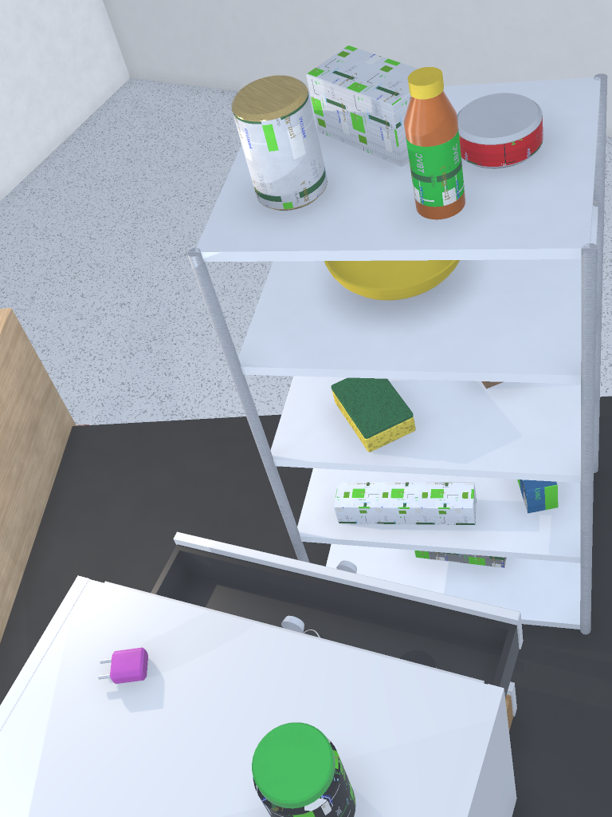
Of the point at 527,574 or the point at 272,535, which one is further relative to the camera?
the point at 272,535

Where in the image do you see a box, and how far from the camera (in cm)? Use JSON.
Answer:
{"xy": [406, 503], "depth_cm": 129.7}

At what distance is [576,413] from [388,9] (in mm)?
2761

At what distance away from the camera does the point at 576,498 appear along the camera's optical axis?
129.6cm

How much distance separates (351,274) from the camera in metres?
1.156

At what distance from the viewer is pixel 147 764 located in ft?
3.420

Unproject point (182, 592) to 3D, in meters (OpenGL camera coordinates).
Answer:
(-0.170, -0.254, -1.397)

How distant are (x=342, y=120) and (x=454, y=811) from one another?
27.17 inches

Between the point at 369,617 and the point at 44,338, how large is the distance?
2317 mm

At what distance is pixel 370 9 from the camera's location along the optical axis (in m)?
3.588

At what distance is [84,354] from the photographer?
10.719ft

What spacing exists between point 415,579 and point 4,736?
61.2 centimetres

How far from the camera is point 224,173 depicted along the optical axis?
3.808 meters

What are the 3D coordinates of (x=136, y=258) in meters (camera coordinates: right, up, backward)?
(-0.597, 0.527, -3.558)

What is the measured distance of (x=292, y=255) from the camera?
0.966 m

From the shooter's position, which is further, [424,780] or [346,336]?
[346,336]

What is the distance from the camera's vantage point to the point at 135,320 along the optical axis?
333.3cm

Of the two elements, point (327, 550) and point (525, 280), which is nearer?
point (525, 280)
